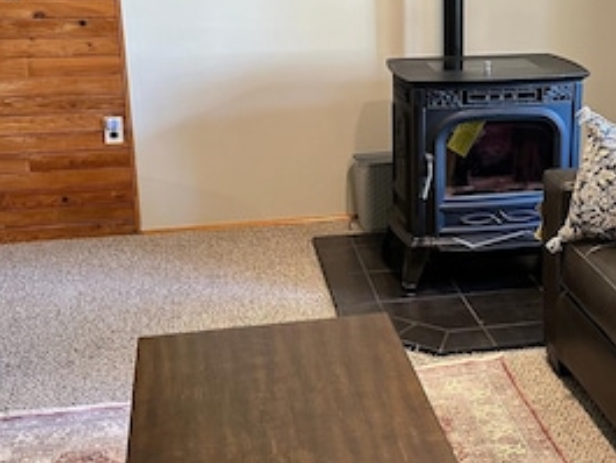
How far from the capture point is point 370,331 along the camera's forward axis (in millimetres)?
2427

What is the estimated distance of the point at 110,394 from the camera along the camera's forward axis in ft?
10.5

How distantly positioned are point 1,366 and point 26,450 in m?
0.60

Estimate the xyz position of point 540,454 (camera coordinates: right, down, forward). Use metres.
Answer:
(0.62, 0.59, 2.70)

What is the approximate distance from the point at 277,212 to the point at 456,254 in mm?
951

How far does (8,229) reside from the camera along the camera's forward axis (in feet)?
15.1

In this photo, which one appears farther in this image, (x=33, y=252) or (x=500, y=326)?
(x=33, y=252)

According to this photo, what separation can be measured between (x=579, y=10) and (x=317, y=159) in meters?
1.37

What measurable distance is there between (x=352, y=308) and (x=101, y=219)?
141 centimetres

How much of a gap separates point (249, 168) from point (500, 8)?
1.32 metres

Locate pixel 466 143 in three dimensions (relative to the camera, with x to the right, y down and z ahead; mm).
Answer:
(592, -331, 3818)

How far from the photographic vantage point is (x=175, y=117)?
14.8ft

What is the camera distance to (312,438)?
1972 mm

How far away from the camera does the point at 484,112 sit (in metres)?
3.72

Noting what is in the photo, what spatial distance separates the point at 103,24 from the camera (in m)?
4.36

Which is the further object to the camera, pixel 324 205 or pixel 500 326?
pixel 324 205

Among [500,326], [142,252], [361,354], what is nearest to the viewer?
[361,354]

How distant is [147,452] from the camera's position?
1.96 metres

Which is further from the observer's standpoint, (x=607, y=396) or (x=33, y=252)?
(x=33, y=252)

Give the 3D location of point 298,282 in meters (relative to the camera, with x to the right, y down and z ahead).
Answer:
(-0.03, 0.19, 4.02)

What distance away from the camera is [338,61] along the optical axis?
177 inches

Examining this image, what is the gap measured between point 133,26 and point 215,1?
1.14 ft

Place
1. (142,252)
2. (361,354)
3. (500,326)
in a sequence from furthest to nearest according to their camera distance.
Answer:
1. (142,252)
2. (500,326)
3. (361,354)
